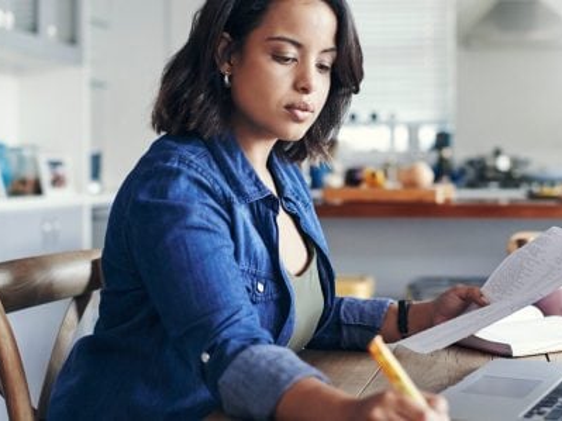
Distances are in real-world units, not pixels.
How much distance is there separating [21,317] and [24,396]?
8.18ft

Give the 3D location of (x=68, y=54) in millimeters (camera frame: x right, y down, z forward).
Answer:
(-918, -676, 4457)

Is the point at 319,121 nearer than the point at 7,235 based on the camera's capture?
Yes

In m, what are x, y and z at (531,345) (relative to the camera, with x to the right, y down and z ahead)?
(0.34, 0.18, 1.37)

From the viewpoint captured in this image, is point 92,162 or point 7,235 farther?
point 92,162

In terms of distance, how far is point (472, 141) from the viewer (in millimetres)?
6725

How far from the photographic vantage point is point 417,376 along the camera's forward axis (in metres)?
1.24

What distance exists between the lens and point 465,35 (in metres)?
6.54

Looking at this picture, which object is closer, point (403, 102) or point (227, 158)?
point (227, 158)

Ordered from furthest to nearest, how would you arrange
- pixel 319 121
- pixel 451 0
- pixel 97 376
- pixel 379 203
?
pixel 451 0 > pixel 379 203 > pixel 319 121 > pixel 97 376

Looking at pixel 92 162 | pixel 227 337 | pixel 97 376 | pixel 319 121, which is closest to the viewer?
pixel 227 337

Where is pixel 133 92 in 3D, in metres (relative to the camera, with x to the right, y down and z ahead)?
(-0.83, -0.67, 5.80)

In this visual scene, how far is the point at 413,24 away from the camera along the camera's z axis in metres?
6.70

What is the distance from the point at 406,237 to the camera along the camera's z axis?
11.2ft

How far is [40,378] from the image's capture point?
13.4ft

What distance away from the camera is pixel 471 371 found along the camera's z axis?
1264 millimetres

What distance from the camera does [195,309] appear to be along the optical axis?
1.04 m

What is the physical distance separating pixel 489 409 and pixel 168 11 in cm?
518

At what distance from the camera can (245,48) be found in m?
1.31

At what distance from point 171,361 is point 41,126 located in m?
3.55

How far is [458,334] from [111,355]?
0.43 metres

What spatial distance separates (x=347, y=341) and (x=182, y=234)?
46 cm

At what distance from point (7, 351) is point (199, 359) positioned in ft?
1.47
